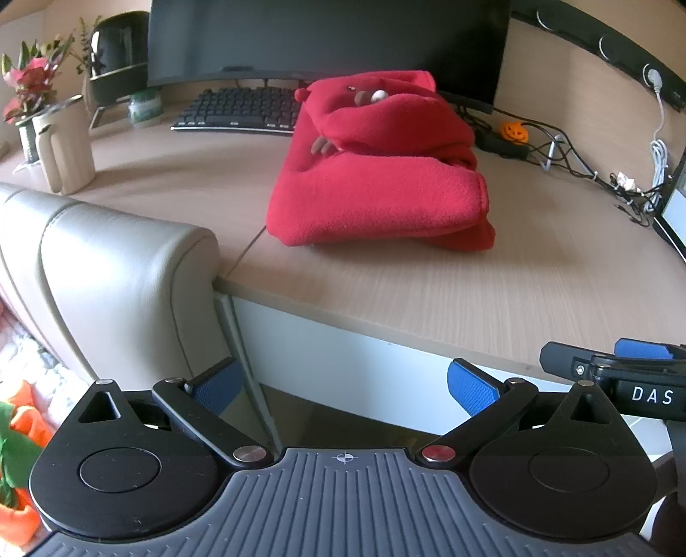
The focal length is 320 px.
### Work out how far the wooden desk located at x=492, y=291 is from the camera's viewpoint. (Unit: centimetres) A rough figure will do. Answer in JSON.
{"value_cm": 27}

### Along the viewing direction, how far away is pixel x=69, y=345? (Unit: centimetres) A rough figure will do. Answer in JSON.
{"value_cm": 29}

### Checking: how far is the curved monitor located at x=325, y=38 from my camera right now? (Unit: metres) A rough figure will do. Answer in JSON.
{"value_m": 0.44}

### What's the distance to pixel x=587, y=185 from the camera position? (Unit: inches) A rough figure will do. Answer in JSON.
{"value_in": 21}

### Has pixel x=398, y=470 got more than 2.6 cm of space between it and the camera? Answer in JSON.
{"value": true}

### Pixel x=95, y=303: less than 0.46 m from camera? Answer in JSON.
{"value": true}

